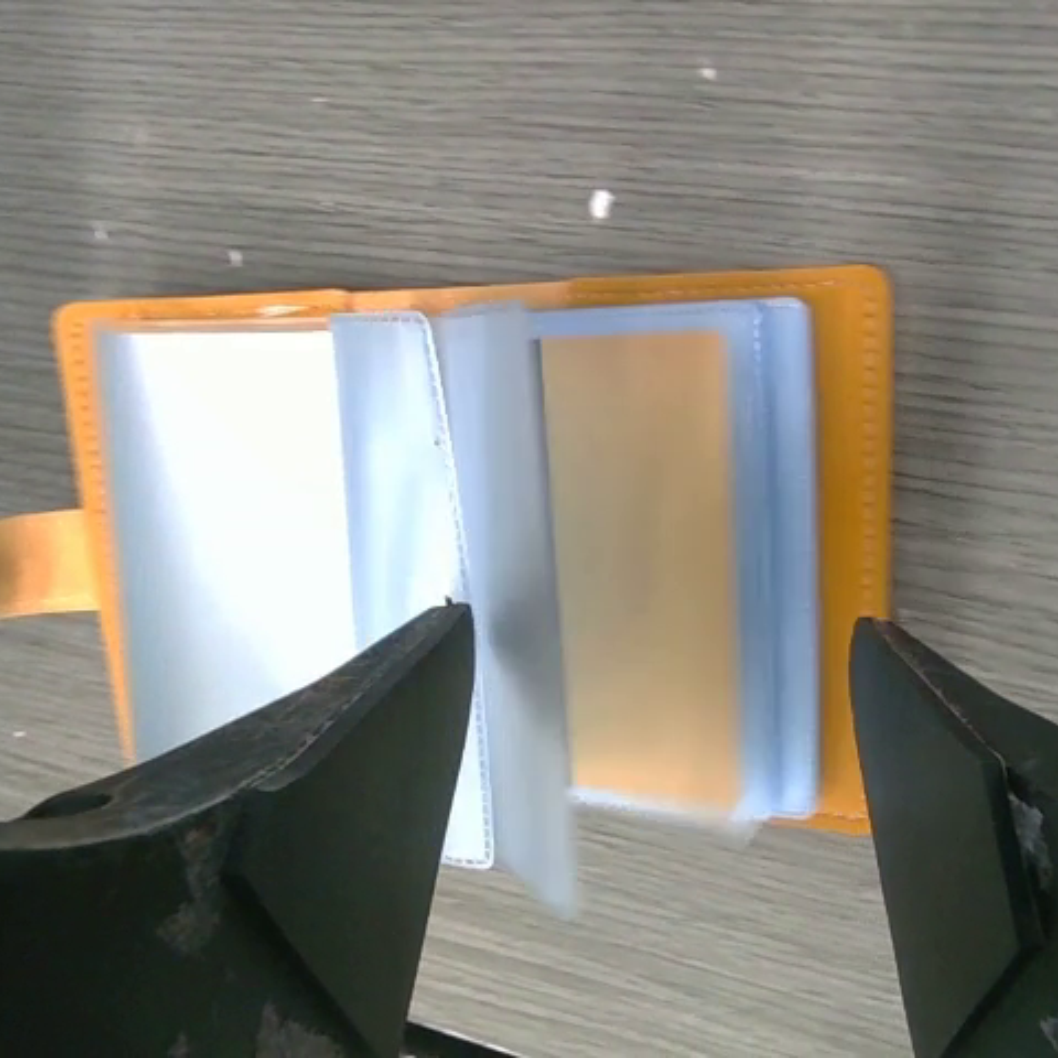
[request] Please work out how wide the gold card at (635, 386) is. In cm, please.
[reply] 3.0 centimetres.
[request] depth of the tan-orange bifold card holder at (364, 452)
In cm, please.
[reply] 16.3 centimetres.
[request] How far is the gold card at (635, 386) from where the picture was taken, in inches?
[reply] 6.2 inches.
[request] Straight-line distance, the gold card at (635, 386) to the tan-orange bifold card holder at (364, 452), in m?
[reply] 0.048 metres.
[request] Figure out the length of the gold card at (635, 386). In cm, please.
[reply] 8.3 centimetres.
